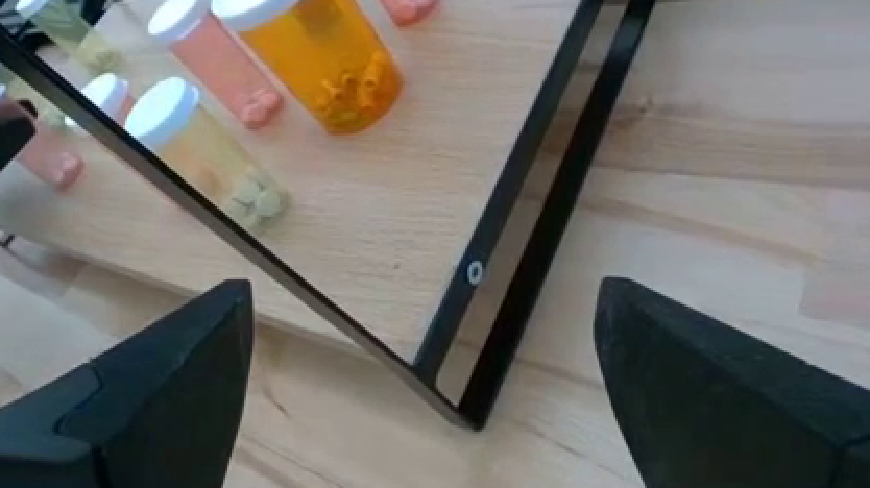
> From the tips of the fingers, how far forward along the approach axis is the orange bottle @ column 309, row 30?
In the gripper's forward direction, the gap from the tips to the orange bottle @ column 309, row 30 measures 4.7 inches.
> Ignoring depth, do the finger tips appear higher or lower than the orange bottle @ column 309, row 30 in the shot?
In the shot, the finger tips appear lower than the orange bottle @ column 309, row 30.
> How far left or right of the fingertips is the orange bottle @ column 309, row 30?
The side-to-side move that centers the gripper on the orange bottle @ column 309, row 30 is 0.9 inches left.
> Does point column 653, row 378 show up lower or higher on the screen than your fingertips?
Point column 653, row 378 is lower in the picture.
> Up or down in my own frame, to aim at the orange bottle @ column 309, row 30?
Seen from the hand camera, aiming at the orange bottle @ column 309, row 30 calls for a shift up.
